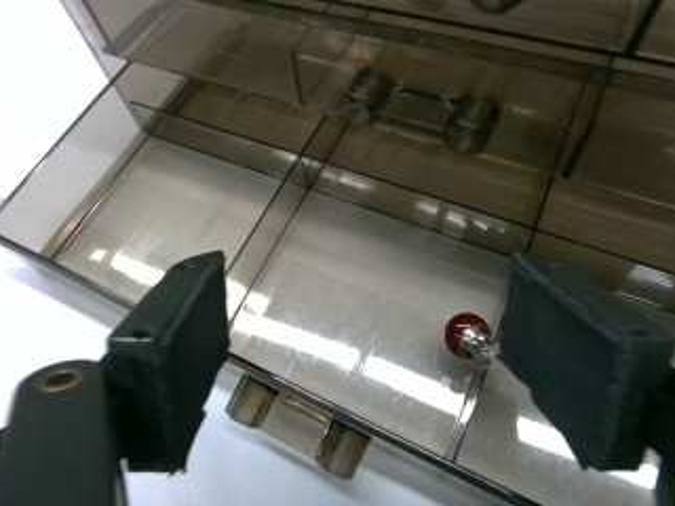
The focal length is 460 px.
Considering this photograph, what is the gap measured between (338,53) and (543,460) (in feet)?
0.36

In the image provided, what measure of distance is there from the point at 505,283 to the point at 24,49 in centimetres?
25.4

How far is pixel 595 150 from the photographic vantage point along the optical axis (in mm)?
97

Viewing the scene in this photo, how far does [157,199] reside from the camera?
0.549ft

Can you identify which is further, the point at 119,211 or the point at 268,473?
the point at 119,211

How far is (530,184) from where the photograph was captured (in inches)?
4.61

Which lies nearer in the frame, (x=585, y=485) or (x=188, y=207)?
(x=585, y=485)

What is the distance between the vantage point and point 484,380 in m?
0.12

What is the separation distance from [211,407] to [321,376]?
0.106ft

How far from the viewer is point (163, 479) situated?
0.12 m

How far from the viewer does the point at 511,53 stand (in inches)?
3.51

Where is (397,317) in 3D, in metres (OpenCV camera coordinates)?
(0.018, 0.019, 0.136)

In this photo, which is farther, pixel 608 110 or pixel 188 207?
pixel 188 207

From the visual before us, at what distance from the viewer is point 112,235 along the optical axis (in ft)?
0.53

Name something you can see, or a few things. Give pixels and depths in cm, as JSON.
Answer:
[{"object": "pulled-out drawer", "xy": [197, 211], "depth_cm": 16.3}, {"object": "silver pin", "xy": [463, 334], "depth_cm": 12.1}]

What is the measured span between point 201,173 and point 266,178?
1.00 inches

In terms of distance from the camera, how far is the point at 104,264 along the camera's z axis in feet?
0.51

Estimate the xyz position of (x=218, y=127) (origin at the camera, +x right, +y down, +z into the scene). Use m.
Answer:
(-0.041, -0.043, 0.157)
